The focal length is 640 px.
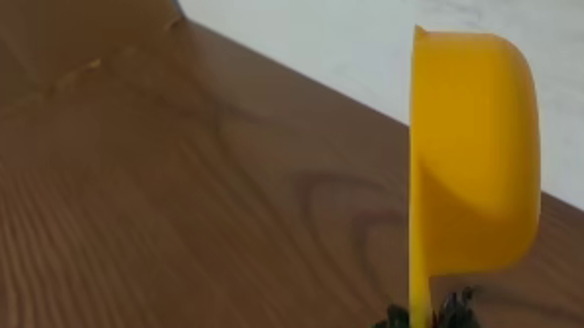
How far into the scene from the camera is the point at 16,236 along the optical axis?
674 mm

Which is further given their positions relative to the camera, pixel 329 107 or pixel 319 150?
pixel 329 107

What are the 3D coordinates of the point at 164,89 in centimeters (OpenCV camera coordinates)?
(-15.2, -9.3, 82.3)

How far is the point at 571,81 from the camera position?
34.9 cm

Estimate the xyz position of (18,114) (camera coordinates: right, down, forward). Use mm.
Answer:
(-355, -67, 924)

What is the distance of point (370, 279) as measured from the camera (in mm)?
445

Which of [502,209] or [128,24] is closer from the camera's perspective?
[502,209]

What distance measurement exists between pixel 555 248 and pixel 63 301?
393mm

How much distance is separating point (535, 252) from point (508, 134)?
0.341 meters

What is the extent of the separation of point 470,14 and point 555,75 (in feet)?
0.231

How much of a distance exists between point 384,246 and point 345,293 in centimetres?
4.7

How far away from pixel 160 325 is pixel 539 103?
315 mm

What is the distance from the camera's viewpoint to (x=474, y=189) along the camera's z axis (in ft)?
0.310

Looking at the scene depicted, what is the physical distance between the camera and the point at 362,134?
0.587 m

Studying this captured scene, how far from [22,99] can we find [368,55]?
0.570 meters

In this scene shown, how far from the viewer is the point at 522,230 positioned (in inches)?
3.77

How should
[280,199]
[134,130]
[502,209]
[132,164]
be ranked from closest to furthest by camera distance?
[502,209] → [280,199] → [132,164] → [134,130]

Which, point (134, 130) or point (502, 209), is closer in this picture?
point (502, 209)

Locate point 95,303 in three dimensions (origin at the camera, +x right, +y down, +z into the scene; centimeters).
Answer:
(-15.1, 11.0, 54.4)

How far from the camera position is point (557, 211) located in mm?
422

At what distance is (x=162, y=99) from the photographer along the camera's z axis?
2.623 feet

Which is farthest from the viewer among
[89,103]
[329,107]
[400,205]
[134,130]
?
[89,103]

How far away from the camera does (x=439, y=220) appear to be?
3.76 inches
